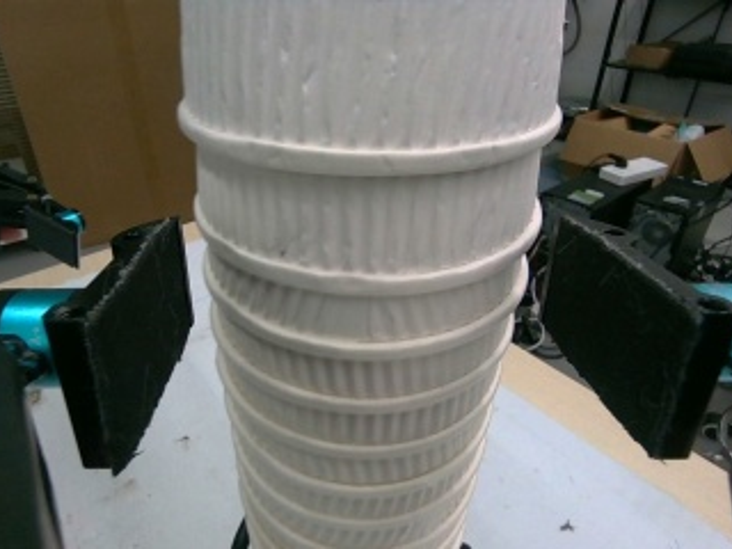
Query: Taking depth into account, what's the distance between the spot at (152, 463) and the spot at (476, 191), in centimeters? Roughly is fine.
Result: 37 centimeters.
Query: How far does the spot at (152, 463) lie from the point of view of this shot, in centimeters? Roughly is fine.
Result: 37 centimeters.
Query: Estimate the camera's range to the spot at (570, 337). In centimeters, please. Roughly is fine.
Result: 11 centimeters.
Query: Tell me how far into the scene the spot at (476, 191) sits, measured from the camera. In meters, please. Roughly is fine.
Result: 0.09 meters.
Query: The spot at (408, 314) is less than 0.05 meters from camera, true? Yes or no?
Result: No.
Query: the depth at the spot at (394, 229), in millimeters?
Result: 84 millimeters.
